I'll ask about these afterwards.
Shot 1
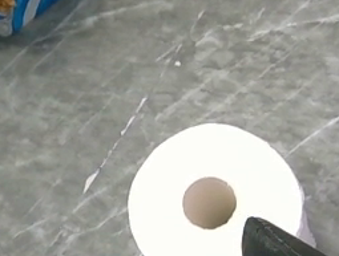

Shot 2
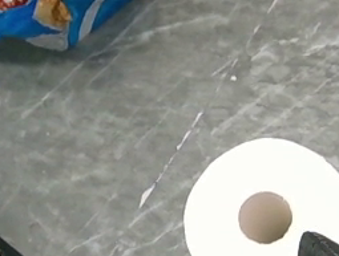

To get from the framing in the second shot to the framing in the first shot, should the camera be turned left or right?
Right.

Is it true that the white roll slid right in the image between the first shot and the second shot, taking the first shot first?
Yes.

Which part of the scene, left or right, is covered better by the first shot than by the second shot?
Right.

